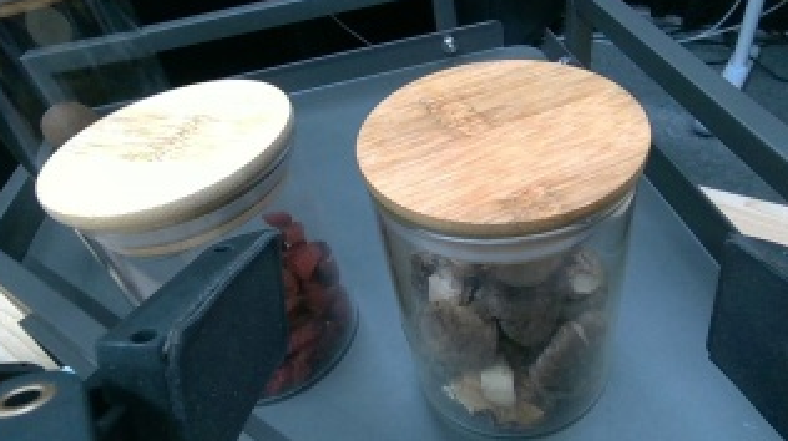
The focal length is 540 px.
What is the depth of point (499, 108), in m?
0.133
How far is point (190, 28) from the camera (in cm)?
31.0
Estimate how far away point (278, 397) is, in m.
0.178
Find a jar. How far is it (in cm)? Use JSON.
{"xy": [504, 145], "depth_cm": 12.1}
